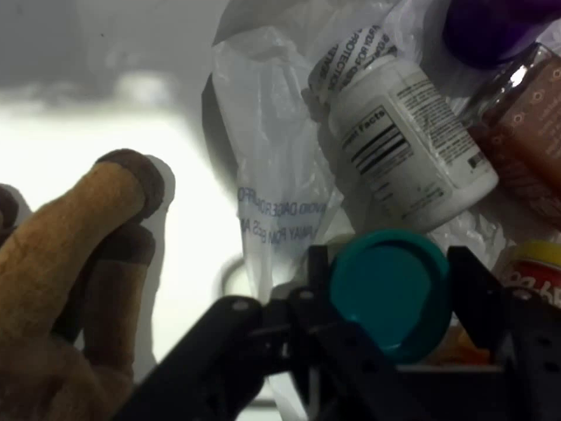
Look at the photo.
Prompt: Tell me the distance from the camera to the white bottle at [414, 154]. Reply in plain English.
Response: The depth of the white bottle at [414, 154] is 164 mm.

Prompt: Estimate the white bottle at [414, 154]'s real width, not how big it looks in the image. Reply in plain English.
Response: The real-world width of the white bottle at [414, 154] is close to 45 mm.

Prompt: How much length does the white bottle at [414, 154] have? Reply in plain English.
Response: In real life, the white bottle at [414, 154] is about 83 mm long.

